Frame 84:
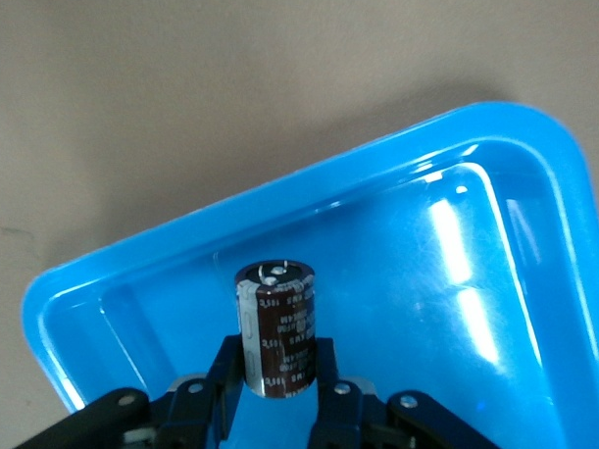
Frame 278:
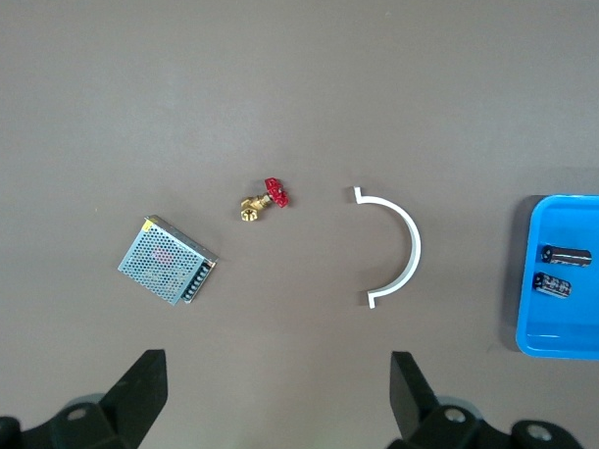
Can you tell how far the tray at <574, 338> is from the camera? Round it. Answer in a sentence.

The tray at <574, 338> sits about 62 centimetres away.

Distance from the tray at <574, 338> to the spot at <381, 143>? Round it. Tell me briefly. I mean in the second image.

About 46 centimetres.

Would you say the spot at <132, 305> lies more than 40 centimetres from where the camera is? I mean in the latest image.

yes

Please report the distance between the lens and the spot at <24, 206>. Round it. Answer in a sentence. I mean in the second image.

The spot at <24, 206> sits about 64 centimetres away.

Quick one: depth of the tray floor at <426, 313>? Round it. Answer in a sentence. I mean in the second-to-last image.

The camera is 19 centimetres from the tray floor at <426, 313>.

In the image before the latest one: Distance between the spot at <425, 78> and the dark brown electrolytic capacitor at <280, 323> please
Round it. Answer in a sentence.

My estimate is 12 centimetres.

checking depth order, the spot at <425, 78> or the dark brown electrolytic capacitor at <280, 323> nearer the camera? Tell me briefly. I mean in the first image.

Going with the dark brown electrolytic capacitor at <280, 323>.

